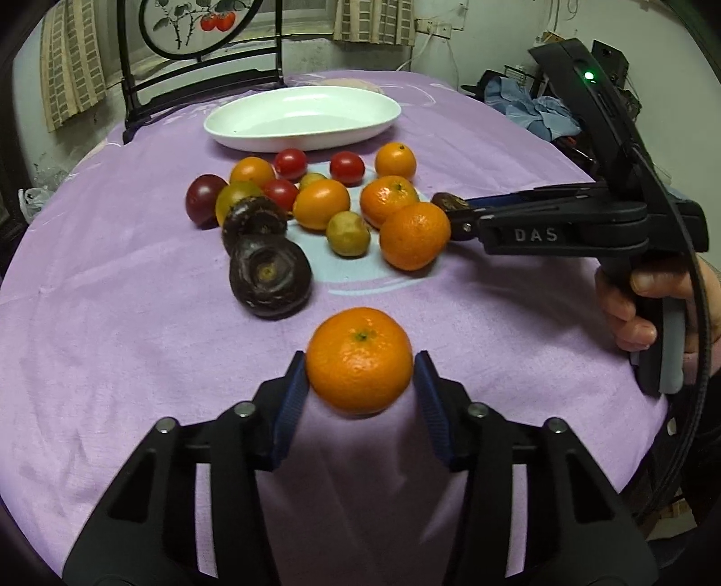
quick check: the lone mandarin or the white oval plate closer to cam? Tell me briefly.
The lone mandarin sits closer.
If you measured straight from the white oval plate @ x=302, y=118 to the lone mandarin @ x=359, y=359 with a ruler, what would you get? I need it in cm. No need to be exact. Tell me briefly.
roughly 36 cm
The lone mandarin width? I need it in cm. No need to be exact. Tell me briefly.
My estimate is 4 cm.
